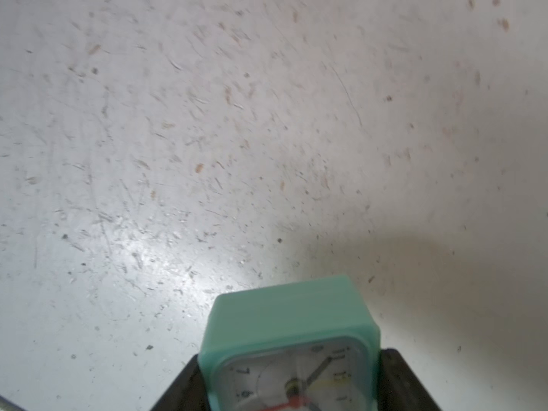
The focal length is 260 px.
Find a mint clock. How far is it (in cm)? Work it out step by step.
Location: (290, 350)
Edge pixels: (206, 387), (378, 360)
Apparent size = √((378 − 206)² + (387 − 360)²) = 174 px
True size ≈ 5.4 cm
Distance from the camera = focal length × true size / apparent size = 260 × 5.4 / 174 = 8.1 cm
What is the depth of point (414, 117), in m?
0.172
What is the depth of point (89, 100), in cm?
16.1
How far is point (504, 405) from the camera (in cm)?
18.2
